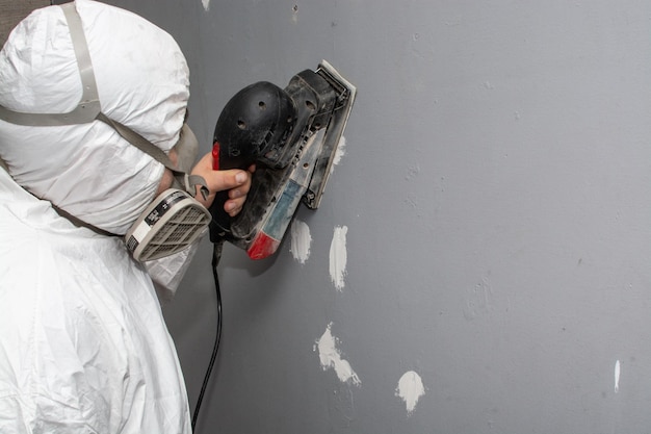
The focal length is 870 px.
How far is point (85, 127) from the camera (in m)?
0.983
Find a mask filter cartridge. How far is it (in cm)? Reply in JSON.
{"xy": [166, 226], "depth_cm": 105.3}
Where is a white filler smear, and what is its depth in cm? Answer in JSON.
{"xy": [335, 358], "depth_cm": 122.4}
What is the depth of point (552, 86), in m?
0.954
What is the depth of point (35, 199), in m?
1.030
